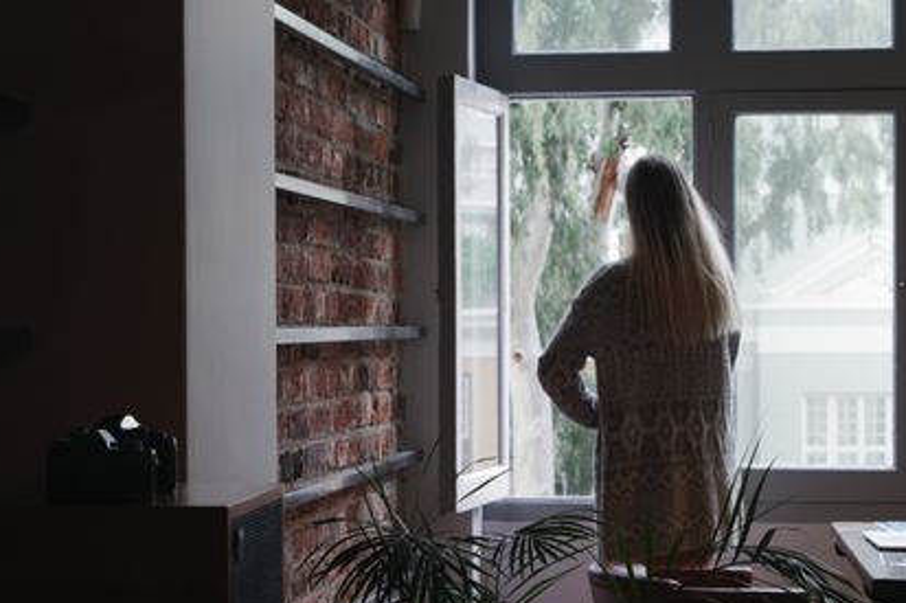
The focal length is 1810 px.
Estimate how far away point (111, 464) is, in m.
2.688
